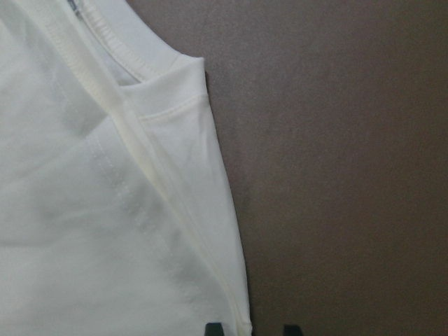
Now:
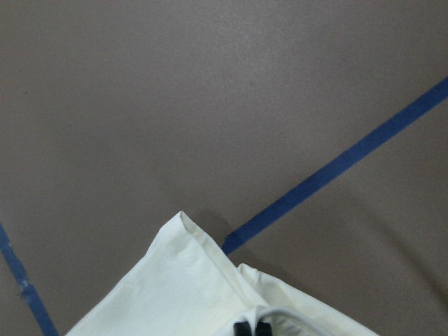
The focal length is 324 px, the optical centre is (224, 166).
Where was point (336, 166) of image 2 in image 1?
out of view
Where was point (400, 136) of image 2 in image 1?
out of view
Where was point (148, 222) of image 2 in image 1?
out of view
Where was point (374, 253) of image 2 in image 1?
out of view
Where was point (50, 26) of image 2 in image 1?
out of view
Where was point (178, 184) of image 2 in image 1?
out of view
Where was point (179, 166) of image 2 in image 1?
out of view
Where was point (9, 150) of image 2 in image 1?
out of view
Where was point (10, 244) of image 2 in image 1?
out of view
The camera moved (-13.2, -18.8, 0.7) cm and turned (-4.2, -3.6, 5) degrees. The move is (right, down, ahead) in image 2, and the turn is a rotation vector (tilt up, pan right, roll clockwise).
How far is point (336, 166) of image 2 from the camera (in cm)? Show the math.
Same point in image 1: out of view, so can't triangulate
Estimated depth ≈ 20.4 cm
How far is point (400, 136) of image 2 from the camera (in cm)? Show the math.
Same point in image 1: out of view, so can't triangulate
Estimated depth ≈ 19.9 cm
